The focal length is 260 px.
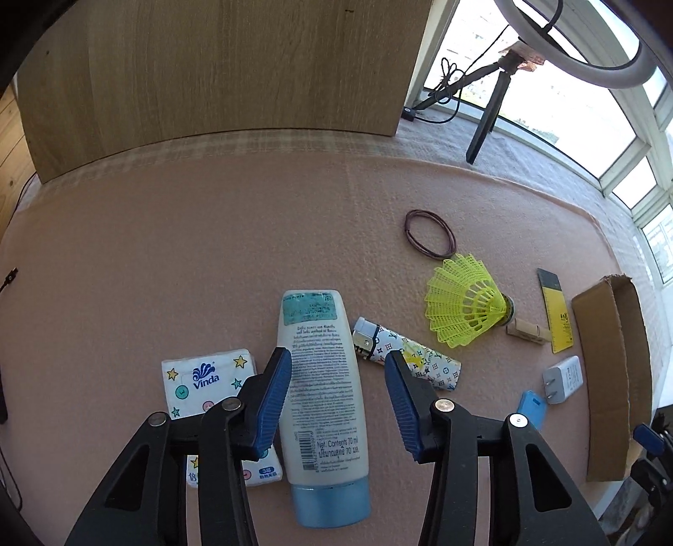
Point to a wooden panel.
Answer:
[210, 67]

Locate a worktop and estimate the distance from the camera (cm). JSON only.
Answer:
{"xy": [210, 235], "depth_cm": 18.2}

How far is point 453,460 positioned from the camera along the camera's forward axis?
51 millimetres

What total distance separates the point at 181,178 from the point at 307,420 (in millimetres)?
235

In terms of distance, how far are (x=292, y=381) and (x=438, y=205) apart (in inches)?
8.33

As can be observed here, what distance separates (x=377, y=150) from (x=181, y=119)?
0.231 meters

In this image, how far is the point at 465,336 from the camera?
15.6 centimetres

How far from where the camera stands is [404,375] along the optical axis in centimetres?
9.5

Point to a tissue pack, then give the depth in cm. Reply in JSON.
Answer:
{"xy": [202, 378], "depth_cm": 11.5}

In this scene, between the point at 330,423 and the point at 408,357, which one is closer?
the point at 330,423

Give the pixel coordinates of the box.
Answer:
(606,378)

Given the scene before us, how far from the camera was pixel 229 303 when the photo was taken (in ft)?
0.536

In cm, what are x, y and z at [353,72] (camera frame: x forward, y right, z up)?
(20.6, 1.6, 22.9)

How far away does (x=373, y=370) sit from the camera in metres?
0.161

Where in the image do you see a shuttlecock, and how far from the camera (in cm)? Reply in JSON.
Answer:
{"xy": [467, 311], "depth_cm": 15.4}

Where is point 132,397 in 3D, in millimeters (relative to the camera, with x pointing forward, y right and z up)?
(122, -139, -75)

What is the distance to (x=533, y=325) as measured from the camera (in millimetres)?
186

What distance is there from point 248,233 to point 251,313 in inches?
2.53

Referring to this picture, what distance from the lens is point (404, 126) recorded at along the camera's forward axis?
11.82 inches

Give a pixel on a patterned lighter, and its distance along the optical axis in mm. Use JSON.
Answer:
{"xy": [436, 367], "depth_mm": 158}

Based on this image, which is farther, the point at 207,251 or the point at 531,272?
the point at 531,272

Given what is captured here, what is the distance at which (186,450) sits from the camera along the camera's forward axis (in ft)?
0.198

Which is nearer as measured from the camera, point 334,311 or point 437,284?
point 334,311
